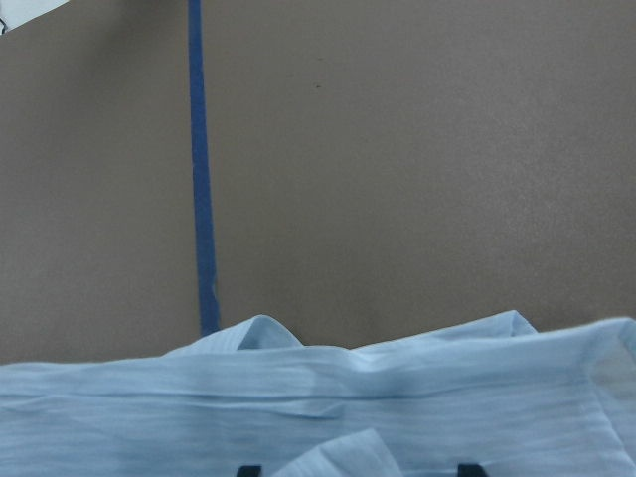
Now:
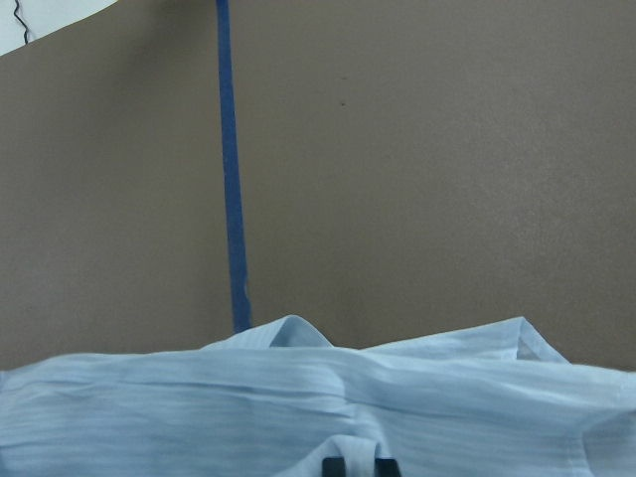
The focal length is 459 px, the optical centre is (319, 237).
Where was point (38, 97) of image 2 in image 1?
[5, 92]
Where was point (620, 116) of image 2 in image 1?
[618, 87]
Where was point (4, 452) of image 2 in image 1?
out of view
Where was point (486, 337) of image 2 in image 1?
[473, 335]
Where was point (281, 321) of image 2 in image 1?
[250, 322]
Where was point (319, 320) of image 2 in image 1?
[292, 320]
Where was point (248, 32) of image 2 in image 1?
[220, 15]
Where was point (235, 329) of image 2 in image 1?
[202, 332]
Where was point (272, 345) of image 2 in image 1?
[240, 348]
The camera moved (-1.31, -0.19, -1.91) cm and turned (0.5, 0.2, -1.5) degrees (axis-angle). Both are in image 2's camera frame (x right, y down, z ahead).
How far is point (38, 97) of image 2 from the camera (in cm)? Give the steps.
In image 1: (5, 92)
Lens distortion: small
With the camera's turn undone = (5, 92) rotated by (-0.5, -0.2, 1.5) degrees = (7, 88)
Parallax in x = 7 - 38 = -31 px
Pixels from centre = 7 - 319 = -312 px
Depth = (focal length * move right - pixels from centre * move ahead) / parallax = (459 * (-1.31) - (-312) * (-1.91)) / (-31) = (-601.29 - 595.92) / (-31) = -1197.21 / (-31) = 38.6 cm
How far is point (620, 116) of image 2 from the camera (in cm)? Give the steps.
In image 1: (618, 87)
Lens distortion: small
With the camera's turn undone = (618, 87) rotated by (-0.5, -0.2, 1.5) degrees = (619, 100)
Parallax in y = 100 - 116 = -16 px
Pixels from centre = 100 - 237 = -137 px
Depth = (focal length * move down - pixels from centre * move ahead) / parallax = (459 * (-0.19) - (-137) * (-1.91)) / (-16) = (-87.21 - 261.67) / (-16) = -348.88 / (-16) = 21.8 cm
